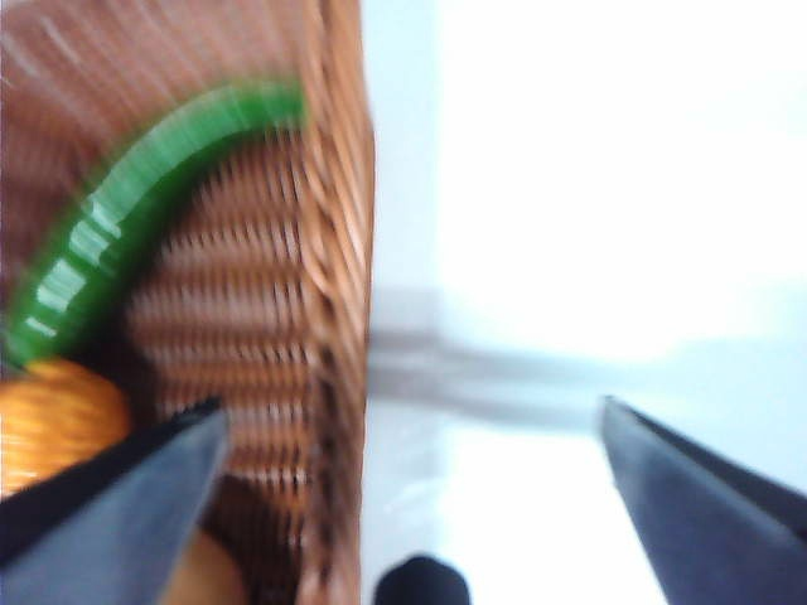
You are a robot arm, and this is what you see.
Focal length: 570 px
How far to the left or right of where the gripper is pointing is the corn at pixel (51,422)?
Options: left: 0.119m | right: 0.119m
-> left: 0.119m
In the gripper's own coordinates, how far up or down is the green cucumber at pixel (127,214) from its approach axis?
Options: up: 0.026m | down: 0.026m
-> up: 0.026m
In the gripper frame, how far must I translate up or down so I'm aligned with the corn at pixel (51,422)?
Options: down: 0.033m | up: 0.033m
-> down: 0.033m
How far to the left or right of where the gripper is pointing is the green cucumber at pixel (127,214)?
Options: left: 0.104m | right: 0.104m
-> left: 0.104m
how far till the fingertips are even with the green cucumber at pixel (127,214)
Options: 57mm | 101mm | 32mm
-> 101mm
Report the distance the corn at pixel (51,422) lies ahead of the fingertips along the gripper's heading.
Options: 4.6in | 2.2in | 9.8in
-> 2.2in
